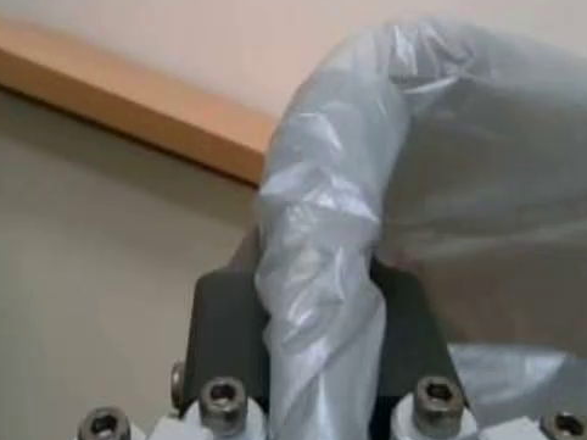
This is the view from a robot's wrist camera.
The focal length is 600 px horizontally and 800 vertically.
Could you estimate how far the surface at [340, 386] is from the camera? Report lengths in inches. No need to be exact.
About 4 in.

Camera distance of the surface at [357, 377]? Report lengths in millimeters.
About 102 mm.

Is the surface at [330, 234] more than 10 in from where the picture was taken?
No.

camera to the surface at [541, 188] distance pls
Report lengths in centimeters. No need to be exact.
About 17 cm.

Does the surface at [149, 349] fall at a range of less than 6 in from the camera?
No.

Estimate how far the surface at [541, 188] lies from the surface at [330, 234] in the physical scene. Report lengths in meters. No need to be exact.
About 0.08 m.

